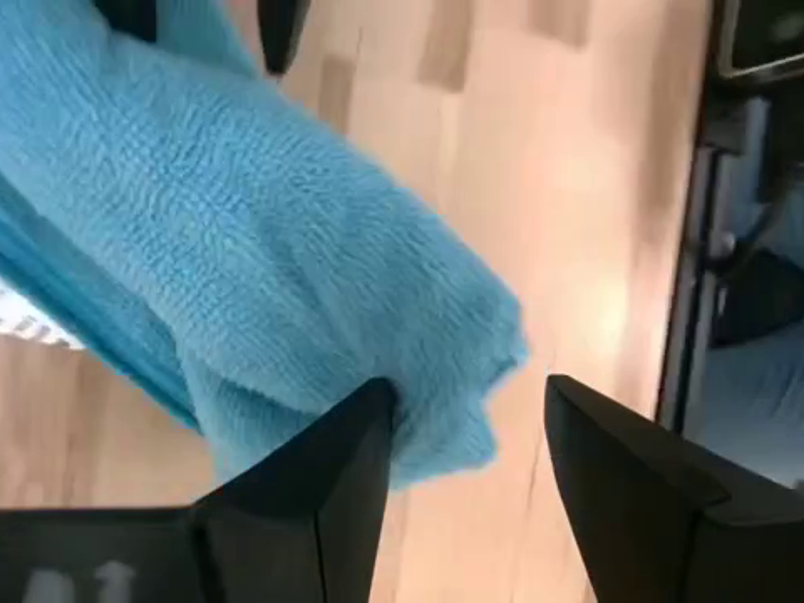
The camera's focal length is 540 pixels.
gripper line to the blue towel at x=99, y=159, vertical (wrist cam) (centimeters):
4.6 up
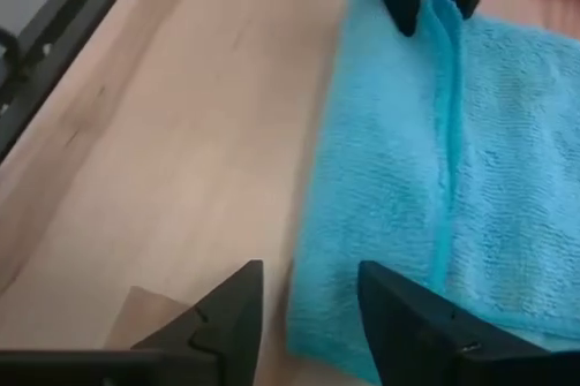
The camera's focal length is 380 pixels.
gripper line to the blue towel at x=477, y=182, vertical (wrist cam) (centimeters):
1.4 up
